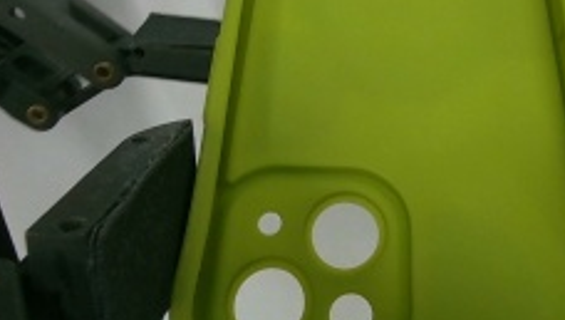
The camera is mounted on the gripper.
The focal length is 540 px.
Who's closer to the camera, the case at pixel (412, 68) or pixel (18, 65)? case at pixel (412, 68)
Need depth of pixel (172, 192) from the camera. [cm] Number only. 9
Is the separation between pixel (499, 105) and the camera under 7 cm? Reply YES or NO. NO
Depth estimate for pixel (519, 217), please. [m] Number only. 0.09
